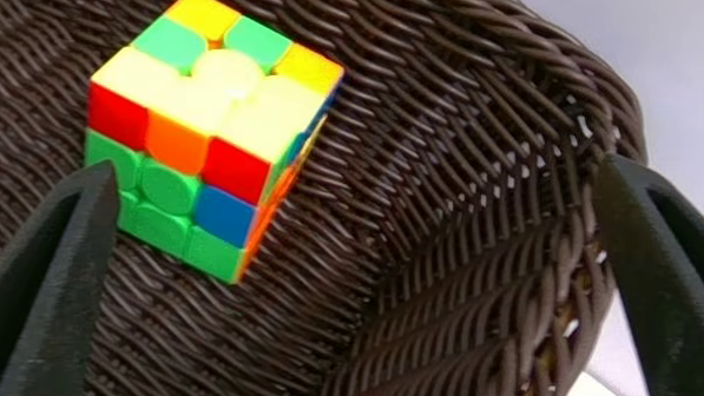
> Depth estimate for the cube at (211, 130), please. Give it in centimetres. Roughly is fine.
20 centimetres from the camera.
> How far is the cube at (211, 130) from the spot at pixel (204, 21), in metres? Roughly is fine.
I'd say 0.04 metres.
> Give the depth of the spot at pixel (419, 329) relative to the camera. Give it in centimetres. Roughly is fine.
21 centimetres.
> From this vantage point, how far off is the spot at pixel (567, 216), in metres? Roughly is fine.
It's roughly 0.19 metres from the lens.
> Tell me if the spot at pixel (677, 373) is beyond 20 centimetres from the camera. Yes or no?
no
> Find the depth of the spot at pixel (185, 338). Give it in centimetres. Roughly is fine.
The depth is 23 centimetres.
